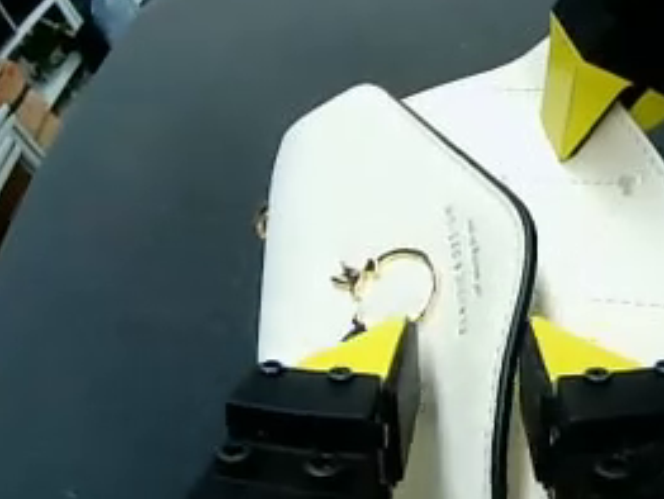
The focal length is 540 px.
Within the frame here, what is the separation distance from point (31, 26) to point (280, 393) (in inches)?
143.73

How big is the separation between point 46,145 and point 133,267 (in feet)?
2.694

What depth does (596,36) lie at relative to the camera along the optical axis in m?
0.130

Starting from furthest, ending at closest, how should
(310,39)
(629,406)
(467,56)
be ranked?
(310,39) > (467,56) > (629,406)

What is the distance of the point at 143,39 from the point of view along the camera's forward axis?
22.92 inches

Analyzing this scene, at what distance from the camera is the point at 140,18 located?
657 mm

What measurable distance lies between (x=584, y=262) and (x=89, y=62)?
3769 mm

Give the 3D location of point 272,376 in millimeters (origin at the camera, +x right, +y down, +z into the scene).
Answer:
(-12, 24, 98)

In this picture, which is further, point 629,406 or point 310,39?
point 310,39

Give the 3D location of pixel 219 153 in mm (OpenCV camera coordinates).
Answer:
(-73, -58, 333)

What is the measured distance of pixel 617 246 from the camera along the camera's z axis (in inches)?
5.01

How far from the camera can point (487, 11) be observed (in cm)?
29.2

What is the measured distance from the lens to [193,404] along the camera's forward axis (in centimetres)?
22.7

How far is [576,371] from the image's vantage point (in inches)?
3.52

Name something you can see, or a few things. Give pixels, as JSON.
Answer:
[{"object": "gold ring", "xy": [396, 272]}]

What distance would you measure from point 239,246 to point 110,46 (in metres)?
3.500

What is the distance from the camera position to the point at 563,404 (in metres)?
0.081

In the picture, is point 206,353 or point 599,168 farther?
point 206,353
